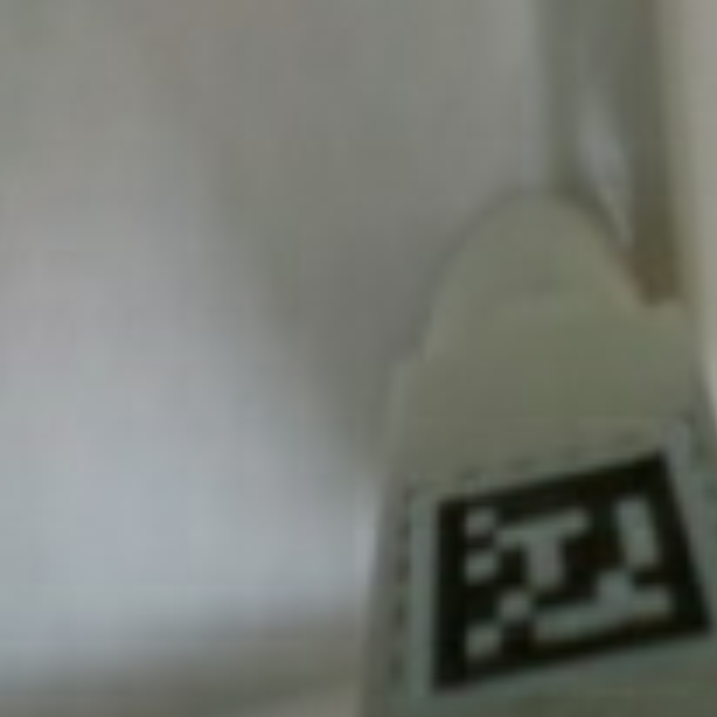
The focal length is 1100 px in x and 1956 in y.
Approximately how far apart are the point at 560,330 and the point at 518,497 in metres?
0.02

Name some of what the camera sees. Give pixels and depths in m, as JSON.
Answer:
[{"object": "leg", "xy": [609, 699], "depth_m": 0.075}]

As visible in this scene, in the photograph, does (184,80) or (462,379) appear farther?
(184,80)

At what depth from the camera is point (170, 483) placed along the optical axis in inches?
6.13

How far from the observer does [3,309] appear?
0.15 meters

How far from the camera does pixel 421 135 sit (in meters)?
0.14

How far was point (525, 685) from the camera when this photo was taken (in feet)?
0.25

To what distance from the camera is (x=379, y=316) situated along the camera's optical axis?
14.9 cm

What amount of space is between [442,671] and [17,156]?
0.294ft

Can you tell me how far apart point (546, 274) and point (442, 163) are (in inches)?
0.89

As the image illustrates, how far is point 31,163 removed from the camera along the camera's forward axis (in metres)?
0.15

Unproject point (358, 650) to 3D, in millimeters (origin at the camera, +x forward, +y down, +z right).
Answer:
(157, 23, 0)

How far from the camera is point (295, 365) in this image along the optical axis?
0.496 ft

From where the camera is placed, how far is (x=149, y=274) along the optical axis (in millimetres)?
151

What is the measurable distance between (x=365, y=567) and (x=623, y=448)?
0.209 feet

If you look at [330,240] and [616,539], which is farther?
[330,240]

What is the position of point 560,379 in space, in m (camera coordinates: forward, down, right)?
(0.108, 0.001, 0.020)

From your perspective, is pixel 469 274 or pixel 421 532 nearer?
pixel 421 532
